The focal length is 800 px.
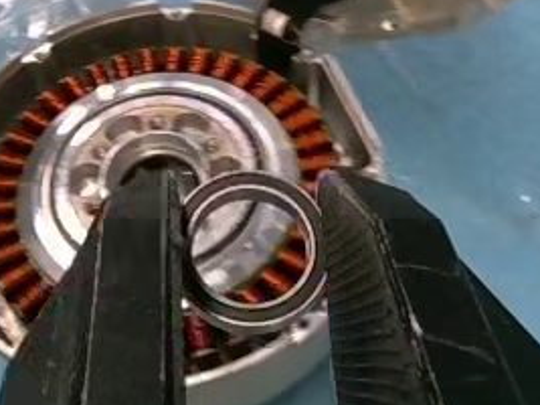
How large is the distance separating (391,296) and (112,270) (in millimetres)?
26

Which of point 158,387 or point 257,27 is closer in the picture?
point 158,387

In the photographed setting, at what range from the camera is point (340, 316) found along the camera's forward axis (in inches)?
3.54

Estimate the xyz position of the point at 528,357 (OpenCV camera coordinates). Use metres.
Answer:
(0.021, 0.013, 0.072)

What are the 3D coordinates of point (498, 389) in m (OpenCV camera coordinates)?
(0.018, 0.015, 0.067)

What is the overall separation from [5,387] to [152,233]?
2.2 centimetres

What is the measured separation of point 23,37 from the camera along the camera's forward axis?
21.3 cm

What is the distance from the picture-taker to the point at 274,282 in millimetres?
154

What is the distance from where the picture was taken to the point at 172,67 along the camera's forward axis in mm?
180

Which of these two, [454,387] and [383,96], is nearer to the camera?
[454,387]

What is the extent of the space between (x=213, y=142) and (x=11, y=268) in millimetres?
50

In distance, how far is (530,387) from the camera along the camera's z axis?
69mm

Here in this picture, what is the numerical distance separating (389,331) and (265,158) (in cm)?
9.6

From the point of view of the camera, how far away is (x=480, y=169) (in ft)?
0.64

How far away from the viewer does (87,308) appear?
0.07 m

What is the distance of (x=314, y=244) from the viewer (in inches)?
4.00

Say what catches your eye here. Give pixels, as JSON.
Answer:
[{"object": "small ring", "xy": [253, 256]}]

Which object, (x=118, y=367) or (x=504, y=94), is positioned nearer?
(x=118, y=367)
